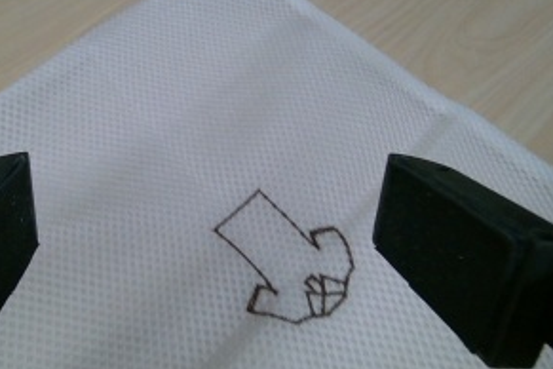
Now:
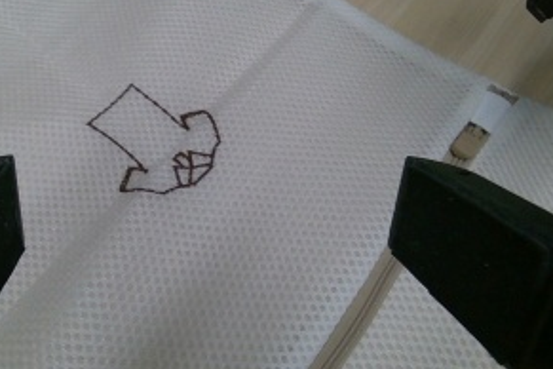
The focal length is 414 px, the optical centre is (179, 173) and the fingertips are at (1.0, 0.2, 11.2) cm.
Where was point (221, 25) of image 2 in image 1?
[349, 131]
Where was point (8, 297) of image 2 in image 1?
out of view
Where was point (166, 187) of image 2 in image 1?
[299, 316]
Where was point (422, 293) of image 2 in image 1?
out of view
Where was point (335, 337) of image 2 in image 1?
out of view
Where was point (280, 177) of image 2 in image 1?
[419, 318]
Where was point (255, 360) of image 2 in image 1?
out of view
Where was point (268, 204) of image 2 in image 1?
[408, 349]
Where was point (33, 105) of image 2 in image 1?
[157, 201]
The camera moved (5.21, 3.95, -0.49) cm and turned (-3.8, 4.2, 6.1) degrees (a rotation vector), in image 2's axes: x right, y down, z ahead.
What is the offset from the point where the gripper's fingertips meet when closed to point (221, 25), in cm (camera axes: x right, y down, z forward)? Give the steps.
Same point in image 1: (349, 131)
Lens distortion: small
Corrected for the turn = (349, 131) rotated by (3.8, -4.2, -6.1) degrees = (309, 89)
Shift in x = 309 - 221 = 88 px
Pixels from centre = 309 - 179 = 130 px
Depth = (focal length * move right - pixels from centre * move ahead) / shift = (414 * 5.21 - 130 * (-0.49)) / 88 = (2156.94 - (-63.7)) / 88 = 2220.64 / 88 = 25.2 cm
Right of the camera = (x - centre x) * depth / focal length = (221 - 179) * 25.2 / 414 = 2.6 cm
Down from the camera = (y - centre y) * depth / focal length = (25 - 173) * 25.2 / 414 = -9.0 cm
From the fingertips = (right, down, depth) - fingertips = (2.6, -9.0, 25.2) - (1.0, 0.2, 11.2) = (1.6, -9.2, 14.0) cm
Is that point where the fingertips would close? no
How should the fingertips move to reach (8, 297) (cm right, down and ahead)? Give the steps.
Same point in image 1: out of view, so can't triangulate
Depth ~ 17.9 cm
Right of the camera = (x - centre x) * depth / focal length = (8 - 179) * 17.9 / 414 = -7.4 cm
Down from the camera = (y - centre y) * depth / focal length = (297 - 173) * 17.9 / 414 = 5.4 cm
From the fingertips = (right, down, depth) - fingertips = (-7.4, 5.4, 17.9) - (1.0, 0.2, 11.2) = (-8.4, 5.2, 6.7) cm
Is that point where the fingertips would close? no
